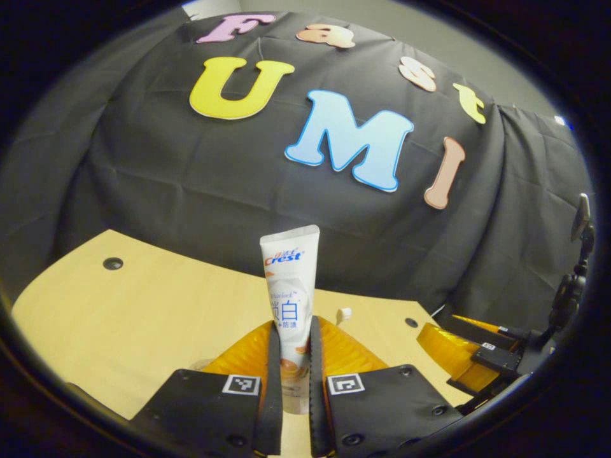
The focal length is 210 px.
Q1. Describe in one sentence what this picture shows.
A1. A gripper with orange and black fingers holds a white Crest tube above a light wooden table, with colourful letters on a black cloth behind it and another gripper at the right.

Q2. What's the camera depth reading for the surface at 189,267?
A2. 52.4 cm.

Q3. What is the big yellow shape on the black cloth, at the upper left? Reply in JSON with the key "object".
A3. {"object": "letter U"}

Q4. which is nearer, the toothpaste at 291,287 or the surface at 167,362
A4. The toothpaste at 291,287.

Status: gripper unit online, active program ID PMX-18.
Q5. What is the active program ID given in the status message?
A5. The active program ID is PMX-18.

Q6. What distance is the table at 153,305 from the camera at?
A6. It's about 31.7 cm away.

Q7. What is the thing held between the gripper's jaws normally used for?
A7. It is normally used for cleaning teeth.

